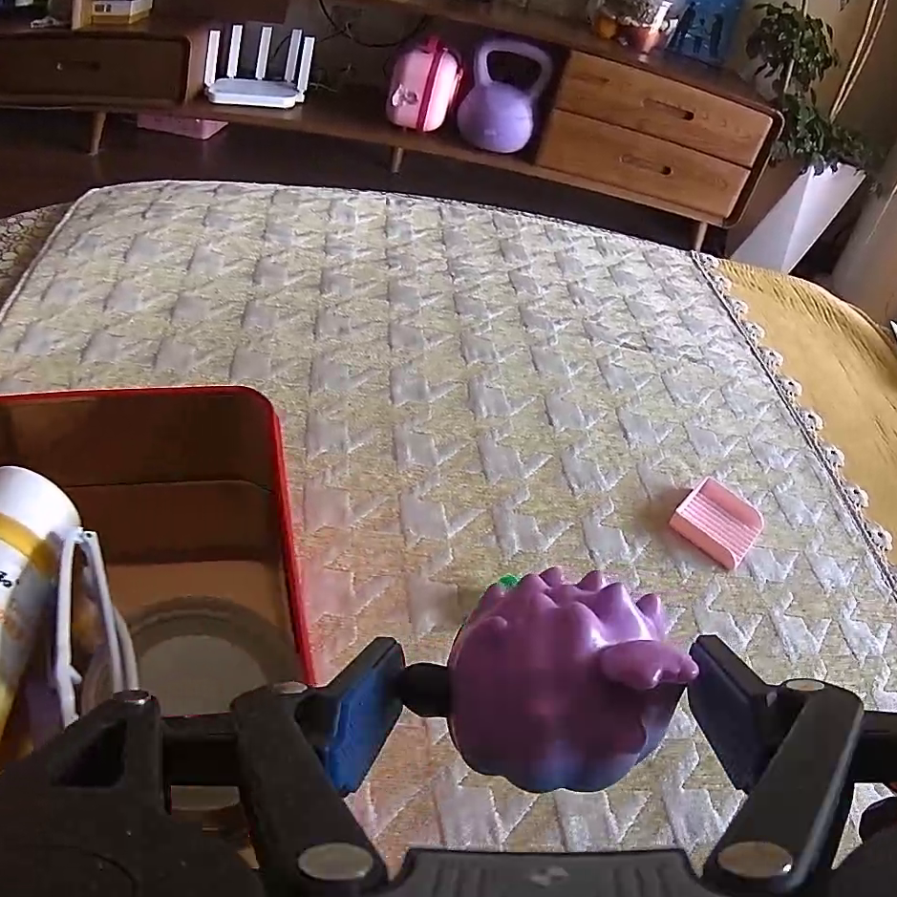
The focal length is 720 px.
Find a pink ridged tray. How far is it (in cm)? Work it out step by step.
Position in the image: (715, 521)
Endpoints: (683, 498), (752, 546)
Size in pixels = √((752 - 683)² + (546 - 498)²) = 84 px
True size ≈ 4.5 cm
Distance from the camera = focal length · true size / size in pixels = 720 · 4.5 / 84 = 38.6 cm
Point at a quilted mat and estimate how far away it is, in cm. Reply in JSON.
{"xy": [410, 360], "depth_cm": 39.0}
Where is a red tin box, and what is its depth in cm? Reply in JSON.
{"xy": [270, 456], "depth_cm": 24.8}
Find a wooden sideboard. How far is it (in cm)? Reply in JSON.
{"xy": [459, 91], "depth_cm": 145.3}
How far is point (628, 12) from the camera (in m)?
1.375
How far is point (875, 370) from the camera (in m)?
0.573
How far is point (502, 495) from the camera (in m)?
0.340
